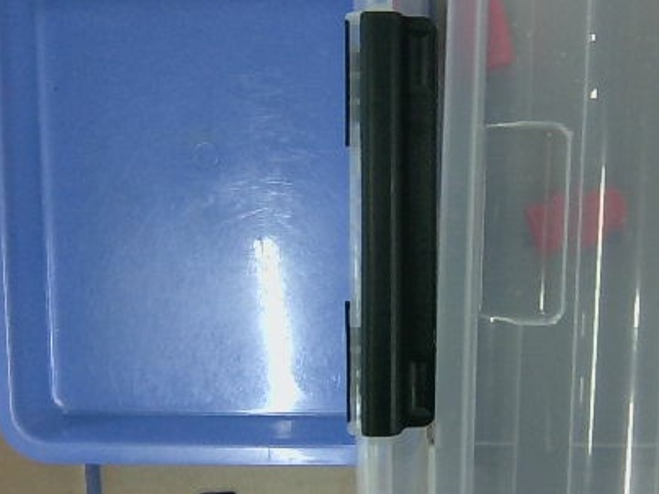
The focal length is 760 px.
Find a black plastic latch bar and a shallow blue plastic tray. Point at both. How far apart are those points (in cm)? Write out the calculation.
Black plastic latch bar: at (399, 98), depth ≈ 31.4 cm
Shallow blue plastic tray: at (159, 62), depth ≈ 48.4 cm
Difference in the image plane ≈ 16.6 cm
Depth difference = 48.4 - 31.4 = 17.0 cm
Straight-line distance = sqrt(difference in the image plane^2 + depth difference^2) = sqrt(16.6^2 + 17.0^2) = 23.8 cm
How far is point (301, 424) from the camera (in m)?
0.496
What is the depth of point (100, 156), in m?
0.490
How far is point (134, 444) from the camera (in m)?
0.481
